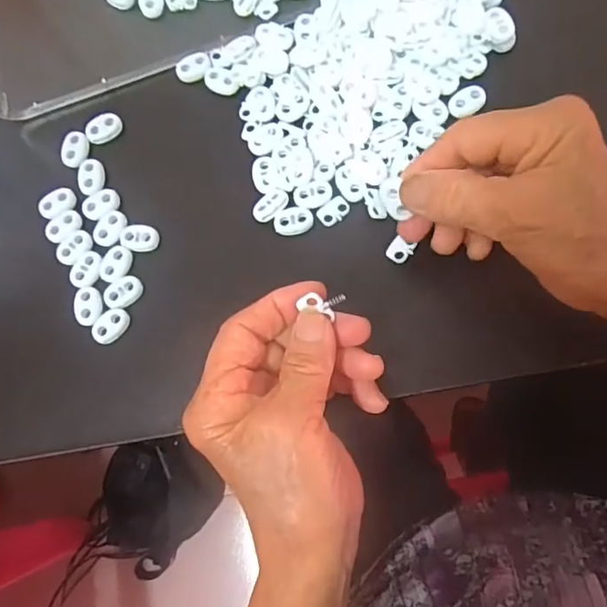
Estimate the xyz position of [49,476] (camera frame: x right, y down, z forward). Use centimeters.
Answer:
(-56.0, 38.3, 113.1)

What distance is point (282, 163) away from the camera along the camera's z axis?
1.005ft

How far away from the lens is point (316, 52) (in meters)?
0.318

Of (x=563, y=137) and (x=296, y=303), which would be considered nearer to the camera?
(x=563, y=137)

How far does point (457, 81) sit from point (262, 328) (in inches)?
7.70

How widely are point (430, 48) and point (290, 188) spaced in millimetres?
114

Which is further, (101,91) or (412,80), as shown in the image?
(101,91)

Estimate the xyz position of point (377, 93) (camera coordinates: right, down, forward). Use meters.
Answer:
(0.043, -0.122, 0.305)

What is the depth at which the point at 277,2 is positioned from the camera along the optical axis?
33.2 centimetres

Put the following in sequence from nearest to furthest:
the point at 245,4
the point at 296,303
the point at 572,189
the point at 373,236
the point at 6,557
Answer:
the point at 572,189 → the point at 296,303 → the point at 373,236 → the point at 245,4 → the point at 6,557

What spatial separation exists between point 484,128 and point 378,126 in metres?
0.092

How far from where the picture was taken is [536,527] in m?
0.315

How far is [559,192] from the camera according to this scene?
198 millimetres

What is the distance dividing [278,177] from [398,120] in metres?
0.077

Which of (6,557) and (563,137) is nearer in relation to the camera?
(563,137)

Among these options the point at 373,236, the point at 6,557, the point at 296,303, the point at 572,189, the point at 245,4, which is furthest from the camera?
the point at 6,557

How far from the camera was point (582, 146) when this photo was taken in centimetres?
19.7

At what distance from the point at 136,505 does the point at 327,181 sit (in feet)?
2.933

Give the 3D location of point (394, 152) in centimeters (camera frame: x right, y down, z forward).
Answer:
(5.2, -8.6, 29.9)

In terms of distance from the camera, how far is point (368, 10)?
0.314 m

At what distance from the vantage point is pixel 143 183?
1.054 feet

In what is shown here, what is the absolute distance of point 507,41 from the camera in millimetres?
307

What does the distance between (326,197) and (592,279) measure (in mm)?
152
